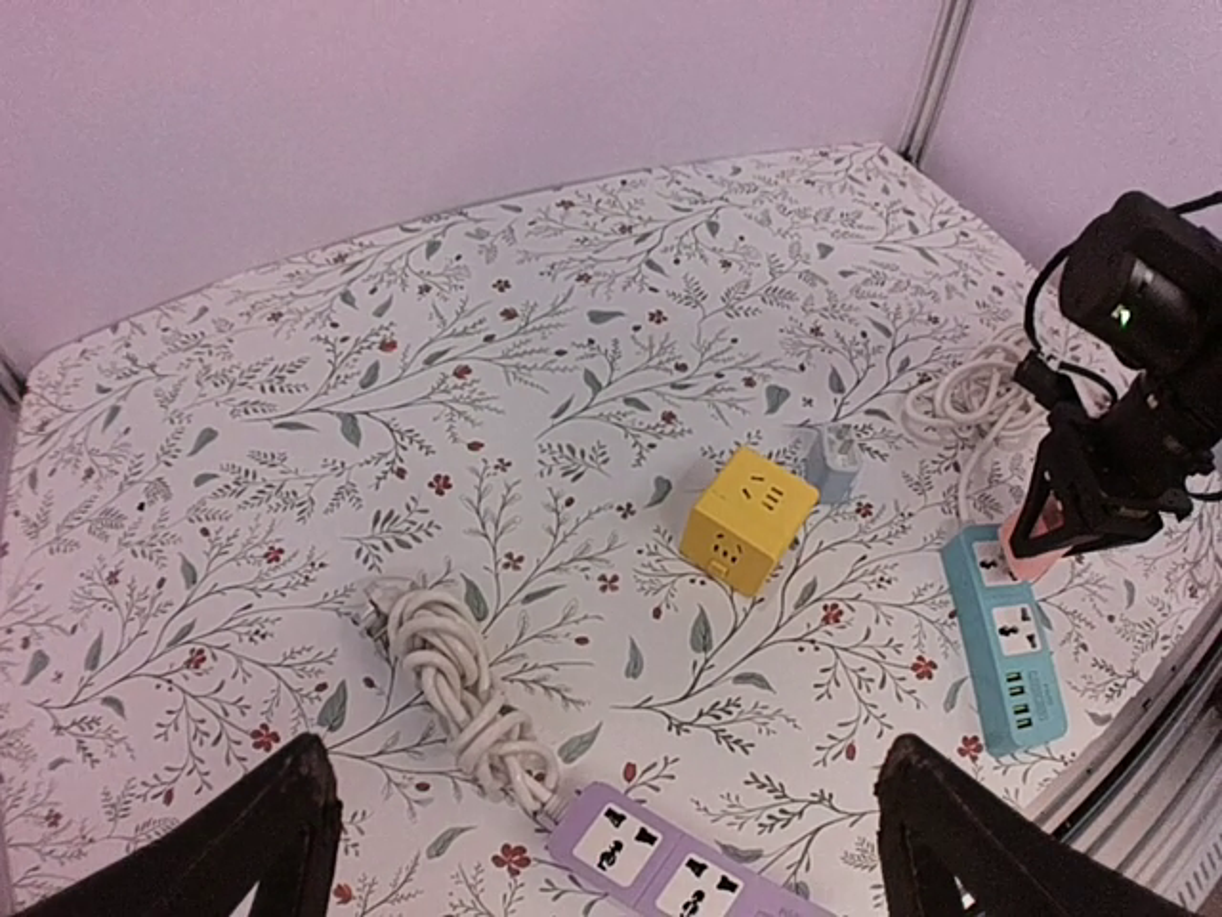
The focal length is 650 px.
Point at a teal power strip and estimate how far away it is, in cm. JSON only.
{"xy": [1020, 705], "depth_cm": 32.7}
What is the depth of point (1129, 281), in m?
0.206
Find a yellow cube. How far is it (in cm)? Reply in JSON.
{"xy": [745, 524], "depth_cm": 36.6}
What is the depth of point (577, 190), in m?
0.669
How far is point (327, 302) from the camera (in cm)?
54.9
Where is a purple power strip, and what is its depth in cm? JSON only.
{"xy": [631, 854], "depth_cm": 28.2}
